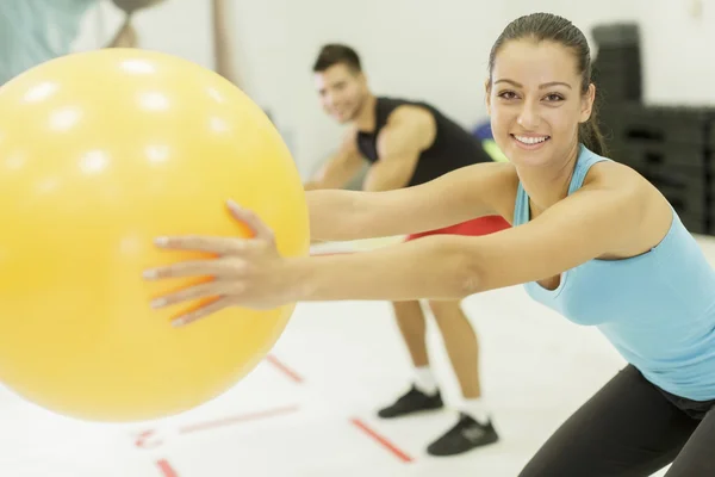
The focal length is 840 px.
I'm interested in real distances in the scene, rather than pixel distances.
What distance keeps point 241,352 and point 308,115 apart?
5476 millimetres

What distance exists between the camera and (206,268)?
1149 millimetres

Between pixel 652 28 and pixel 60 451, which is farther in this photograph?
pixel 652 28

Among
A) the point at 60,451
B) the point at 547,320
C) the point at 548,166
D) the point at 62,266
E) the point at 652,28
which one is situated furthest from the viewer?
the point at 652,28

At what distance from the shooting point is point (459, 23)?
731 centimetres

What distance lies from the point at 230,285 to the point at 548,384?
2700 millimetres

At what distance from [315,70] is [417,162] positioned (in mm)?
554

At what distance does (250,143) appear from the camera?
1386 millimetres

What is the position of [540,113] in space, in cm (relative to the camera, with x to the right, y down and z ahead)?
(33, -23, 153)

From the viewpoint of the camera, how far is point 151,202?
124cm

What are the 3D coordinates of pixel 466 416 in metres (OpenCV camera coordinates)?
(0.40, 0.66, 3.11)

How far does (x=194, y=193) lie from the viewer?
49.5 inches

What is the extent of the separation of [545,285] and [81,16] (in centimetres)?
507

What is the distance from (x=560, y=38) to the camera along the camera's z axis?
155 cm

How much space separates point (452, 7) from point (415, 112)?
13.8 ft

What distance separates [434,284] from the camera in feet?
4.19

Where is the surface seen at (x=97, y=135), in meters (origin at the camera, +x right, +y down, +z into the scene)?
(-0.39, -0.16, 1.27)

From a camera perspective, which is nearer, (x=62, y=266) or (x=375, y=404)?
(x=62, y=266)

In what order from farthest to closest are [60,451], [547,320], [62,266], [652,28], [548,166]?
[652,28] → [547,320] → [60,451] → [548,166] → [62,266]

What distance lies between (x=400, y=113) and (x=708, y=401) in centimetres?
190

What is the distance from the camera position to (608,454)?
5.87ft

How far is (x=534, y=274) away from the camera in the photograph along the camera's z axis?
4.34 ft

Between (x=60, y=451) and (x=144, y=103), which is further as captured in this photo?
(x=60, y=451)
